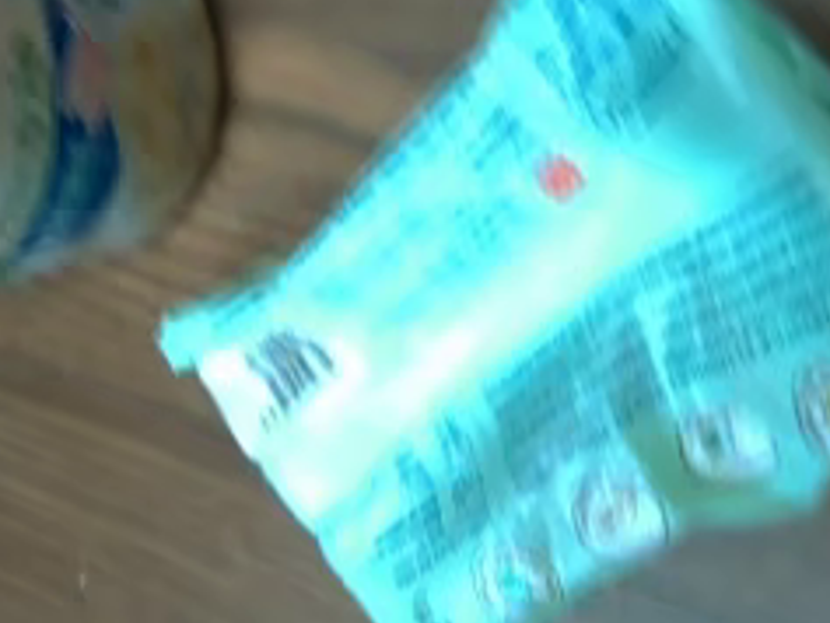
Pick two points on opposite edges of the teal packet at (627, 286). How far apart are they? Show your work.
Actual span ≈ 7.0 cm
Edge pixels: (476, 51), (777, 519)
Apparent span = sqrt((777 - 476)^2 + (519 - 51)^2) = 556 px
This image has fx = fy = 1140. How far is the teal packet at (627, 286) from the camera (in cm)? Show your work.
Distance = focal length * actual span / apparent span = 1140 * 7.0 / 556 = 14.4 cm
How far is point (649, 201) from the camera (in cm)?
13.5
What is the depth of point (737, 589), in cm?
17.2
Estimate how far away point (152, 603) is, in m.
0.23
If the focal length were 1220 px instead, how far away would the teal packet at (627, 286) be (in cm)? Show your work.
Distance = focal length * actual span / apparent span = 1220 * 7.0 / 556 = 15.4 cm
